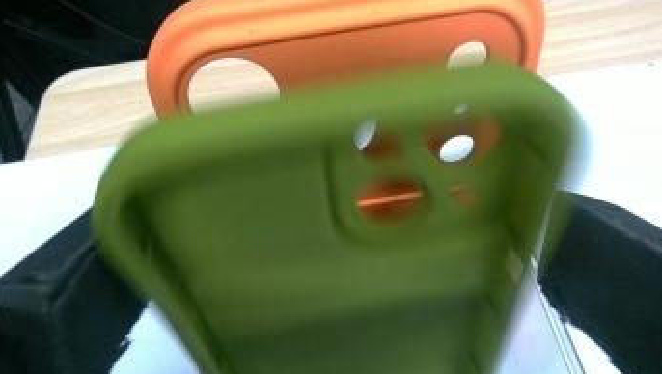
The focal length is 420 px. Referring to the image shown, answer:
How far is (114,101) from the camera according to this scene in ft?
0.971

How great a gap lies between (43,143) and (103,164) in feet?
0.248

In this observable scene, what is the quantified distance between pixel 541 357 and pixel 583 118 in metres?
0.135

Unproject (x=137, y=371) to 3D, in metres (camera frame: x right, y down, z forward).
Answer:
(-0.088, 0.084, 0.188)

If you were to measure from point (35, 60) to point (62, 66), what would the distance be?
71 mm

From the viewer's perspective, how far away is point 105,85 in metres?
0.304

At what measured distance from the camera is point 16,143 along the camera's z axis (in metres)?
0.951

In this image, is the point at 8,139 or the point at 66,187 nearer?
the point at 66,187

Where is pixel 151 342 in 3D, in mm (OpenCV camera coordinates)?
(-85, 73, 194)

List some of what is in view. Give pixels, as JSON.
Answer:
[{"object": "green phone case", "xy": [338, 247]}, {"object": "orange phone case", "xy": [342, 24]}]

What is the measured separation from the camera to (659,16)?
0.997 feet

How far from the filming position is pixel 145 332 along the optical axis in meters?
0.196

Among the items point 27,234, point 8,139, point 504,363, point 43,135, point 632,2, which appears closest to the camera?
point 504,363

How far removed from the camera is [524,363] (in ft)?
0.587

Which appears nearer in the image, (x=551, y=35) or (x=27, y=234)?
(x=27, y=234)

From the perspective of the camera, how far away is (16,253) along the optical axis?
0.218m

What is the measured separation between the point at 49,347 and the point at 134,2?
1.232 meters

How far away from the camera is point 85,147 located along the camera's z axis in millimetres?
276
